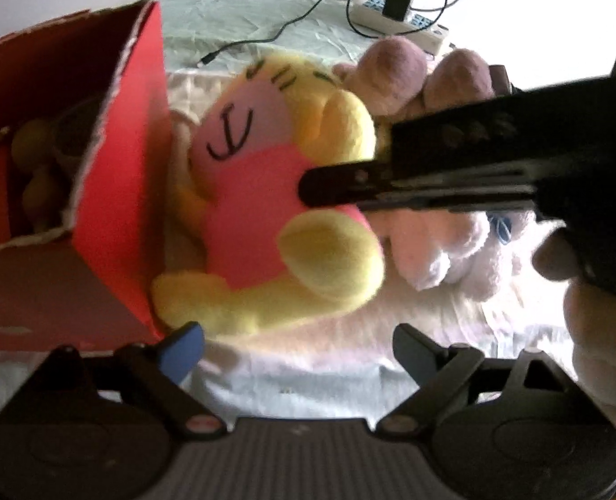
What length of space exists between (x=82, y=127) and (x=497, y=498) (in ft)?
0.890

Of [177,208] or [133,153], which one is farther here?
[177,208]

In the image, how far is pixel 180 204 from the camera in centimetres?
20.5

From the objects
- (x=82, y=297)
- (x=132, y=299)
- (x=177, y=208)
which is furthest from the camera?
(x=177, y=208)

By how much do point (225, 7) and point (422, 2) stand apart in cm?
40.4

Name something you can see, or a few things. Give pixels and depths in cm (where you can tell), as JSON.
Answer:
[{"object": "power strip", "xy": [399, 24], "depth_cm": 41.7}, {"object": "pink shirt", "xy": [257, 216]}, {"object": "open red box", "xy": [112, 172], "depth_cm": 10.7}]

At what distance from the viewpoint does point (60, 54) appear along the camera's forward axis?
0.154 m

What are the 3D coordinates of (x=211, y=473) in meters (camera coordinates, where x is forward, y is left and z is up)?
(0.045, 0.016, -0.038)

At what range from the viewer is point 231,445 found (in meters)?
0.053

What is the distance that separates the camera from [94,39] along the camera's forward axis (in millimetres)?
157

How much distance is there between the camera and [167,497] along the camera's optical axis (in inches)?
1.50

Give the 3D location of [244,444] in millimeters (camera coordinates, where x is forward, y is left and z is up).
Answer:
(54, 12, -36)

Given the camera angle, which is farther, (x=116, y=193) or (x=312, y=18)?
(x=312, y=18)

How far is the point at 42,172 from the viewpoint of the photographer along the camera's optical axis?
0.600 ft

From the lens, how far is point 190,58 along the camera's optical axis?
0.327m

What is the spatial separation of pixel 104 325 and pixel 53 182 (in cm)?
13.5

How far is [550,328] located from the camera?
237mm

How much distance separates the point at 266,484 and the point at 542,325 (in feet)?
0.951
